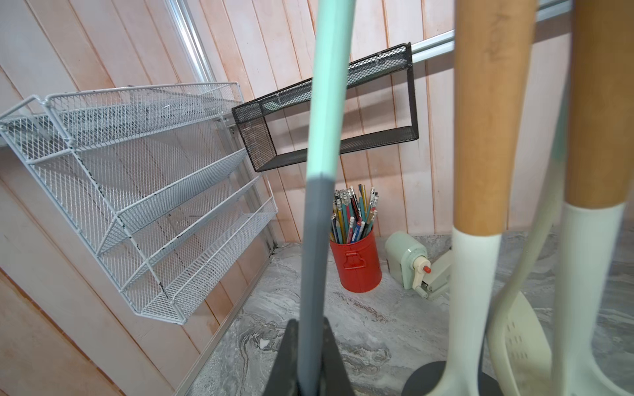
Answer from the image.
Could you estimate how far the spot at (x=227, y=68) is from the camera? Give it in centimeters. 53.0
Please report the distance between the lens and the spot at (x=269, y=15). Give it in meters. 0.463
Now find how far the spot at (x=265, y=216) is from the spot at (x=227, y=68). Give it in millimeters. 344
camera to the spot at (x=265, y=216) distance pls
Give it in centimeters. 52.8
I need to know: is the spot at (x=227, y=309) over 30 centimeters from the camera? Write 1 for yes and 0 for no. 1
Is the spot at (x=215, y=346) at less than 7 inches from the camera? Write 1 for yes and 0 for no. 0
